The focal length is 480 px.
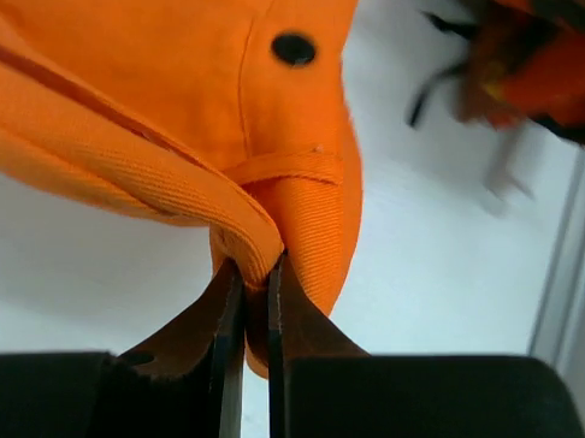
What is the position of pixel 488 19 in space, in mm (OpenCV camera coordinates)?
(163, -166, 394)

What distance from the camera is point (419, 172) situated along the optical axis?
0.394 meters

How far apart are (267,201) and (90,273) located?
0.662ft

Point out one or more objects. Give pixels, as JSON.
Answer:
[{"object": "dark button", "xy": [293, 46]}]

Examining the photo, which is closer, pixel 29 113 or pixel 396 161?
pixel 29 113

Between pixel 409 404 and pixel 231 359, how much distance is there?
4.5 cm

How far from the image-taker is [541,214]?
435 mm

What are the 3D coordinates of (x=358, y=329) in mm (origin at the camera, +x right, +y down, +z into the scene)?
(51, 86, 376)

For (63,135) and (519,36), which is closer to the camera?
(63,135)

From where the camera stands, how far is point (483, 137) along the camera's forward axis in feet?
1.360

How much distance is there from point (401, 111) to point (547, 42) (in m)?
0.112

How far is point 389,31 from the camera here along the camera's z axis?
385 millimetres

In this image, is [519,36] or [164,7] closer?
[164,7]

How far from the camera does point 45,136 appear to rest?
0.147 meters

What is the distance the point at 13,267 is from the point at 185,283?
0.361 feet

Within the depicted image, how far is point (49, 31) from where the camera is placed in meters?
0.229

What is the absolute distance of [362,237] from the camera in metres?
0.377

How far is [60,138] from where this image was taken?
5.77 inches
